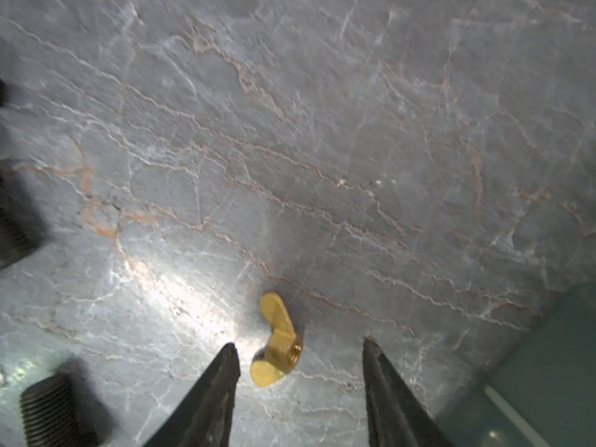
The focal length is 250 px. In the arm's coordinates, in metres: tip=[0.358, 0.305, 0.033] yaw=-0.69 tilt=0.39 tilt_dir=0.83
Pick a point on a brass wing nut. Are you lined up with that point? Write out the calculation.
Brass wing nut: at (276, 339)
Spot straight below the gripper: (303, 332)
Gap right in the image: about -0.011 m
Gap up in the image: about 0.001 m
Image right, in the arm's axes = (cos(yaw), sin(yaw)) = (cos(-0.69), sin(-0.69)) = (0.771, -0.637)
Image up, in the arm's axes = (-sin(yaw), cos(yaw)) = (0.637, 0.771)
Move = gap right * image right + gap up * image up = -0.011 * (0.771, -0.637) + 0.001 * (0.637, 0.771) = (-0.008, 0.008) m
New position = tip + move = (0.358, 0.305) + (-0.008, 0.008) = (0.350, 0.313) m
Length of the move = sqrt((-0.008)^2 + 0.008^2) = 0.011 m
Lined up (within 0.02 m)? 0.011 < 0.02, so yes
